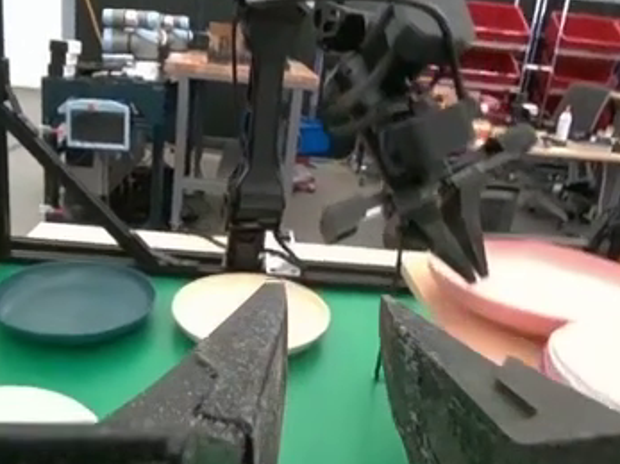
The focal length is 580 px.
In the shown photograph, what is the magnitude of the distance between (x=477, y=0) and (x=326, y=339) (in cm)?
395.0

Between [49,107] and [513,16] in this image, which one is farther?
[513,16]

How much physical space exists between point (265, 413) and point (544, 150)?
3.223 m

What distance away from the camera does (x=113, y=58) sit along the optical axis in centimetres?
256.6

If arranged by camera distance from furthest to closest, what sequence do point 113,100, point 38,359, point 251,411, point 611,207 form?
1. point 611,207
2. point 113,100
3. point 38,359
4. point 251,411

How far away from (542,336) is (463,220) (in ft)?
0.363

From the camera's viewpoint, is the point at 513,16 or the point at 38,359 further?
the point at 513,16

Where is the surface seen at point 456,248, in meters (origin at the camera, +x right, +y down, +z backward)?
(0.114, 0.013, -0.462)

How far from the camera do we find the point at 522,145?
1.557ft

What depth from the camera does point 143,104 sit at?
2.579m

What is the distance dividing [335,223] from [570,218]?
12.836ft

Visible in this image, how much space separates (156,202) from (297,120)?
86.1cm

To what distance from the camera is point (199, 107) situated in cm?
279.1

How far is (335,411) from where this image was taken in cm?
59.2

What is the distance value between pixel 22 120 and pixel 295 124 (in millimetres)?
2318

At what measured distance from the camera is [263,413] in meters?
0.072

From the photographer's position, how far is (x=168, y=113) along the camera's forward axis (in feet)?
8.905

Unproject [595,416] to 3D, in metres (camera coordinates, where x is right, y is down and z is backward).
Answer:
(0.029, 0.019, -0.062)

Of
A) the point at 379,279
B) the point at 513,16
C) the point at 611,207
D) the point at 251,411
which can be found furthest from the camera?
the point at 513,16

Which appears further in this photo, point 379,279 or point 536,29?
point 536,29

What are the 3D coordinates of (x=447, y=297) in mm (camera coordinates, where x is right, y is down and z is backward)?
(124, 59, -536)

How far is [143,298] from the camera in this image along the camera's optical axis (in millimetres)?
709

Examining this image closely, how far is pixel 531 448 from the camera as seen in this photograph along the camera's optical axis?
0.055m
